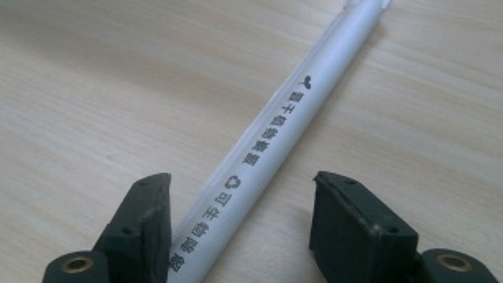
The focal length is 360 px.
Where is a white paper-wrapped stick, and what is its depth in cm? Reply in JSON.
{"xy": [245, 171], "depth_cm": 11.4}
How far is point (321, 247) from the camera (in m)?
0.09
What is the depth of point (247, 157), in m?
0.12
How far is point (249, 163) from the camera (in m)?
0.12
